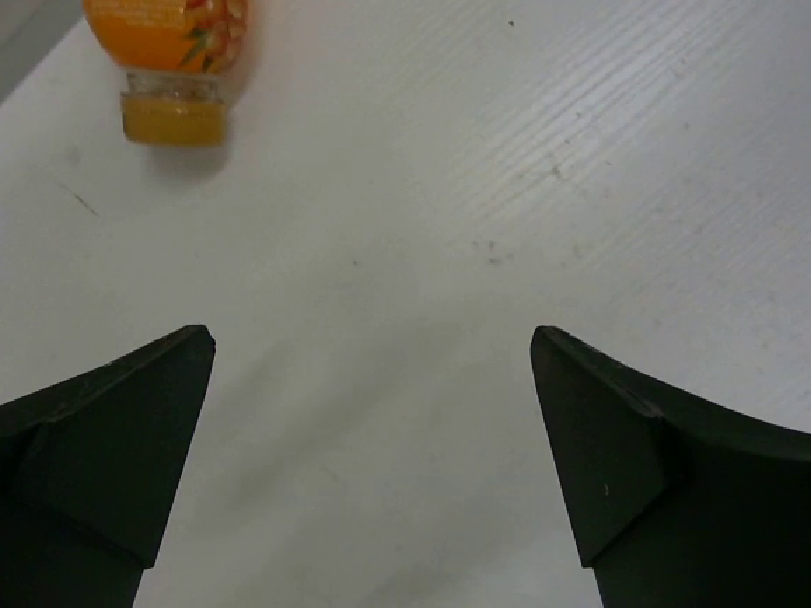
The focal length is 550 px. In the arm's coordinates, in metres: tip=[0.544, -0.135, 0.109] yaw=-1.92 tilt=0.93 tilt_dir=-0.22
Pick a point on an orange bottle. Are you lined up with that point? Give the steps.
Orange bottle: at (179, 7)
Going straight down, the gripper lands at: (420, 323)
Error right in the image ≈ -0.078 m
Error up in the image ≈ 0.115 m
Image right, in the arm's axes = (cos(yaw), sin(yaw)) = (cos(-1.92), sin(-1.92)) = (-0.342, -0.940)
Image up, in the arm's axes = (-sin(yaw), cos(yaw)) = (0.940, -0.342)
Move = error right * image right + error up * image up = -0.078 * (-0.342, -0.940) + 0.115 * (0.940, -0.342) = (0.135, 0.034) m
Goal = tip + move = (0.544, -0.135) + (0.135, 0.034) = (0.679, -0.101) m
Distance to move = sqrt(0.135^2 + 0.034^2) = 0.139 m
Lined up (within 0.02 m)? 0.139 >= 0.02, so no
